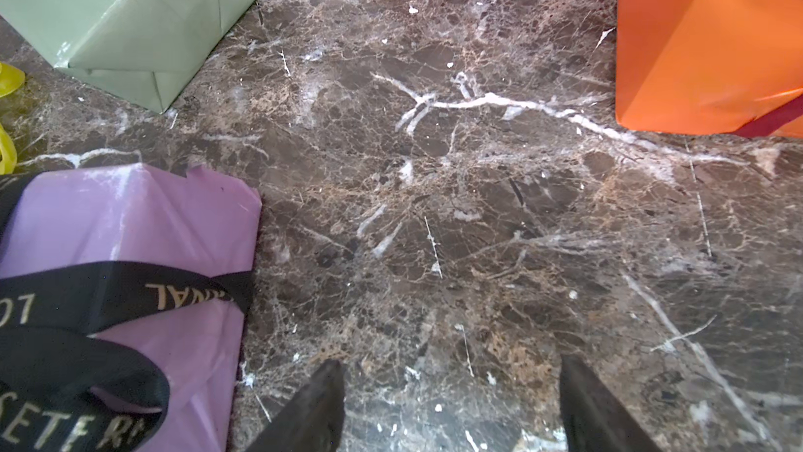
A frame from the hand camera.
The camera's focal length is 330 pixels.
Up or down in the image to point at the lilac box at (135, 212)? up
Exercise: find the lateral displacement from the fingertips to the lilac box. left 13.2 cm
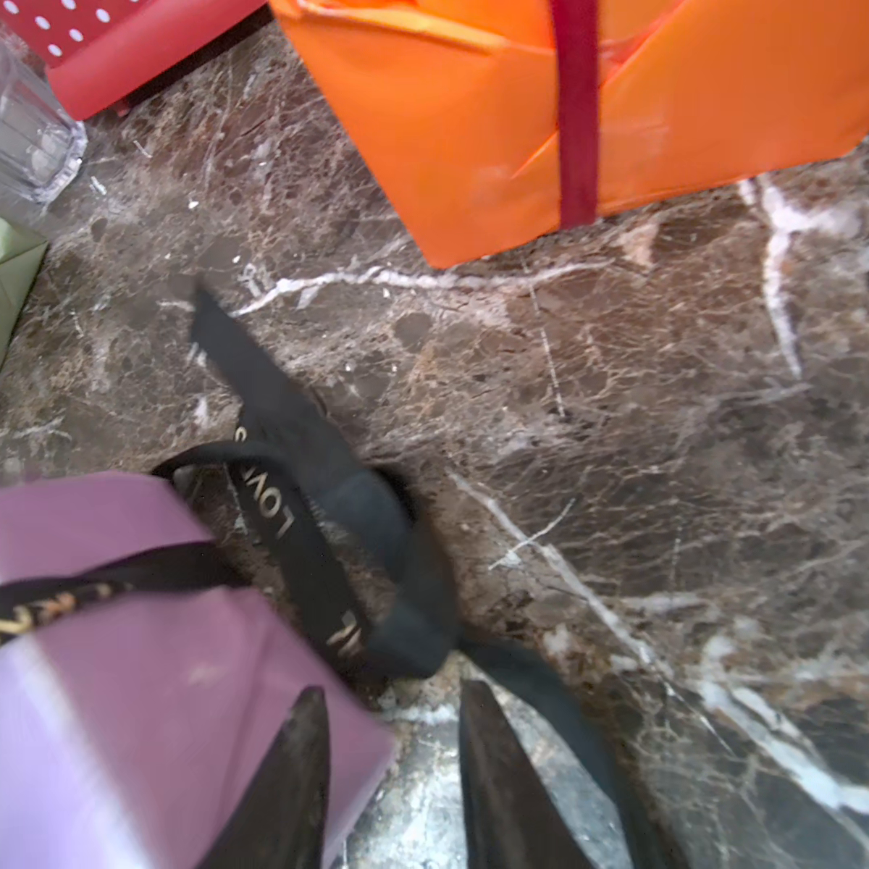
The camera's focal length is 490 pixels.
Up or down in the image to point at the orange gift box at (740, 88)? up
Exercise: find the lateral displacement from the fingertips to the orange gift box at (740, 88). right 8.5 cm
